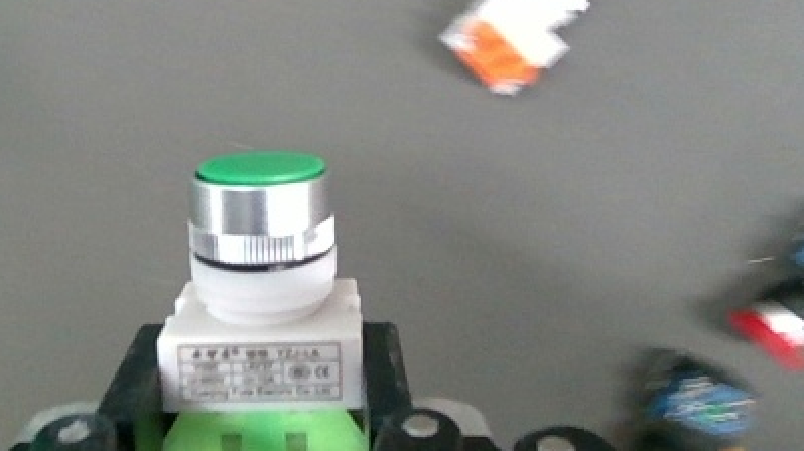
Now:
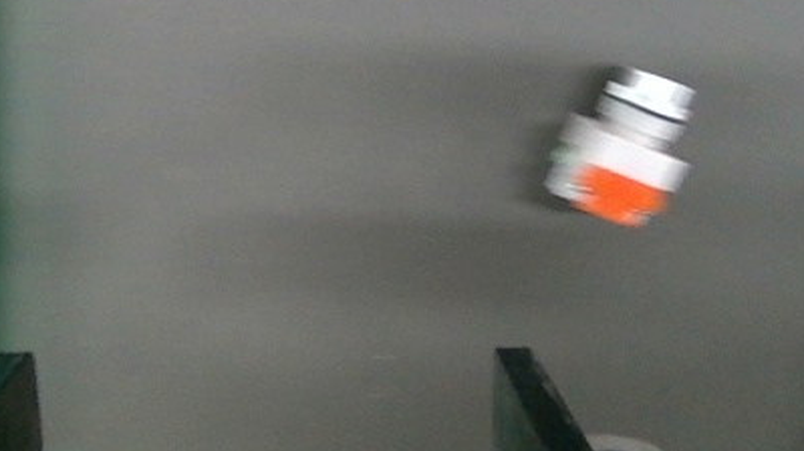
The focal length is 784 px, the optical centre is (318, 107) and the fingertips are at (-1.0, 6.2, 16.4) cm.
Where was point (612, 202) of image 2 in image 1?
[490, 61]
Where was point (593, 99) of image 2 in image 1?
out of view
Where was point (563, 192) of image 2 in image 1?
[453, 42]
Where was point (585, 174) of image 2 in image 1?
[477, 27]
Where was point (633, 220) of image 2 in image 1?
[504, 90]
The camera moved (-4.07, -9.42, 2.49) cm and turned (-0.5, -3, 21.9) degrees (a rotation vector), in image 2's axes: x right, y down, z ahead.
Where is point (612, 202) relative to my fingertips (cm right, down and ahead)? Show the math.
In image 1: (490, 61)
Lens distortion: small
Corrected for the turn = (490, 61) rotated by (0.5, 3, -21.9) degrees = (501, -16)
Parallax in y = -16 − 202 = -218 px
Pixels from centre = -16 − 107 = -123 px
Depth = (focal length × move down − pixels from centre × move ahead) / parallax = (784 × (-9.42) − (-123) × 2.49) / (-218) = (-7385.28 − (-306.27)) / (-218) = -7079.01 / (-218) = 32.5 cm
Right of the camera = (x − centre x) × depth / focal length = (612 − 318) × 32.5 / 784 = 12.2 cm
Down from the camera = (y − centre y) × depth / focal length = (202 − 107) × 32.5 / 784 = 3.9 cm
From the fingertips = (right, down, depth) − fingertips = (12.2, 3.9, 32.5) − (-1.0, 6.2, 16.4) = (13.2, -2.3, 16.1) cm
Between the fingers? no
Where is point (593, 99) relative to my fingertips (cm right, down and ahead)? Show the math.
In image 1: out of view, so can't triangulate
Estimated depth ≈ 34.5 cm
Right of the camera = (x − centre x) × depth / focal length = (593 − 318) × 34.5 / 784 = 12.1 cm
Down from the camera = (y − centre y) × depth / focal length = (99 − 107) × 34.5 / 784 = -0.4 cm
From the fingertips = (right, down, depth) − fingertips = (12.1, -0.4, 34.5) − (-1.0, 6.2, 16.4) = (13.1, -6.6, 18.1) cm
Between the fingers? no
